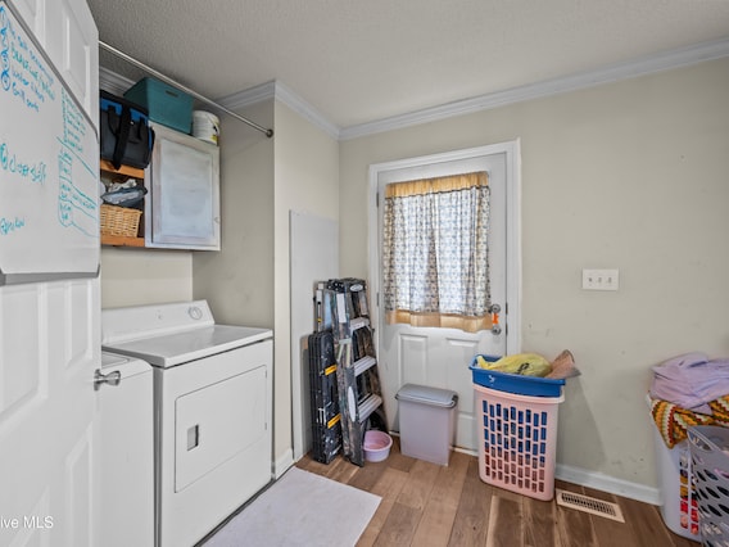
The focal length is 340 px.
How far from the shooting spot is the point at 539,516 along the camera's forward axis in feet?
6.17

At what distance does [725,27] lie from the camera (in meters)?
1.78

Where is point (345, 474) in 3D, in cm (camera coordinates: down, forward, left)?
(130, 221, 13)

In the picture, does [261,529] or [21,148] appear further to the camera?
[261,529]

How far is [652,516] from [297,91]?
325 centimetres

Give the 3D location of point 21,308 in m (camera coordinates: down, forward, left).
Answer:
(0.07, 0.61, 0.64)

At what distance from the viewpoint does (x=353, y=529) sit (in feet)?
5.74

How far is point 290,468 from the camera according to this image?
2.25m

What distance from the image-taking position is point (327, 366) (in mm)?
2360

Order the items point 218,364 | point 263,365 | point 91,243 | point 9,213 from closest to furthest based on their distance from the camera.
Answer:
point 9,213, point 91,243, point 218,364, point 263,365

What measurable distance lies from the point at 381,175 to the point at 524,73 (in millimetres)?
1148

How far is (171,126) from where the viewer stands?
78.5 inches

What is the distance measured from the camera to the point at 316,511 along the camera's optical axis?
6.09ft

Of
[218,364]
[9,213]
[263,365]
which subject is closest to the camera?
[9,213]

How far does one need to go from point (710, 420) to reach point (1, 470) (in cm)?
248

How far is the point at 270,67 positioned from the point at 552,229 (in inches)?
79.7

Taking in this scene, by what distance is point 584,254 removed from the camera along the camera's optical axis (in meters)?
2.19

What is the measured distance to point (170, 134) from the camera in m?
1.96

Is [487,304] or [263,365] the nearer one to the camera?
[263,365]

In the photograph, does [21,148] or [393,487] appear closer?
[21,148]

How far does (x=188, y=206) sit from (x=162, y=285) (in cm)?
60

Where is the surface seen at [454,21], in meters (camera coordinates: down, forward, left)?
(-1.21, 1.67, -0.43)

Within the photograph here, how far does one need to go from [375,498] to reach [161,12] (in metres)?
2.74
